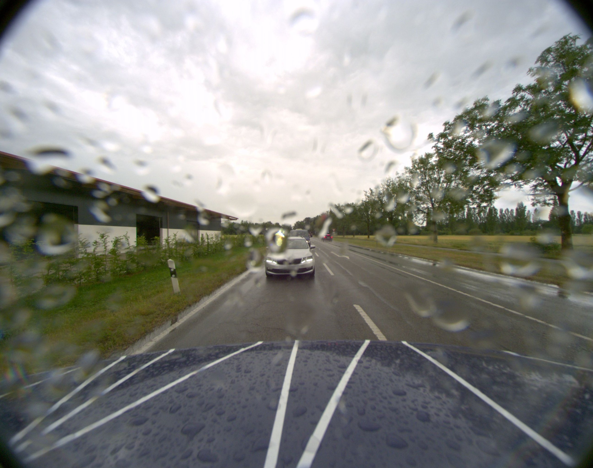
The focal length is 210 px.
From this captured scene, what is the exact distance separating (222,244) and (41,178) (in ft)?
57.1

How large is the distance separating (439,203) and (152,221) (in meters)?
73.9

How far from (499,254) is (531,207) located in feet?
19.9

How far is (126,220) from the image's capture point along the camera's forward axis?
28.7 meters

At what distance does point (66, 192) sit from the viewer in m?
21.3

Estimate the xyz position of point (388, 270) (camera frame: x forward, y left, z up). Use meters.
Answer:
(8.92, -3.88, -1.45)

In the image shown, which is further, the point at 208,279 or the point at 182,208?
the point at 182,208

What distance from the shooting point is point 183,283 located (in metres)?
7.97

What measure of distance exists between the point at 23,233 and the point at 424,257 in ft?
170

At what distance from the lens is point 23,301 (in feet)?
18.1

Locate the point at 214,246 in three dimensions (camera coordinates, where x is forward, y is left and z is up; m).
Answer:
(18.59, 7.38, -0.92)

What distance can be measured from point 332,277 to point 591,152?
65.2 feet

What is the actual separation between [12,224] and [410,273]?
50.6 metres

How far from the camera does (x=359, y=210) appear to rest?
52302mm

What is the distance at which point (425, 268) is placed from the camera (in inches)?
382

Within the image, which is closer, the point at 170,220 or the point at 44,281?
the point at 44,281

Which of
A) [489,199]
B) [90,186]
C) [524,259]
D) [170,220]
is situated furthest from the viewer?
[170,220]

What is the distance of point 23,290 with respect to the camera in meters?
5.53

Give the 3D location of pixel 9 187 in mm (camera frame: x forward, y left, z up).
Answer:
(17086, 23642, 4050)

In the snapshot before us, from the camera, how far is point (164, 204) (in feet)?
121

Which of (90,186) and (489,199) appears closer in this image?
(489,199)

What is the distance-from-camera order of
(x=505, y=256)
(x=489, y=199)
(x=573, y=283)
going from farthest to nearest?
(x=489, y=199)
(x=505, y=256)
(x=573, y=283)

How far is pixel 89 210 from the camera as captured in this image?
2367cm
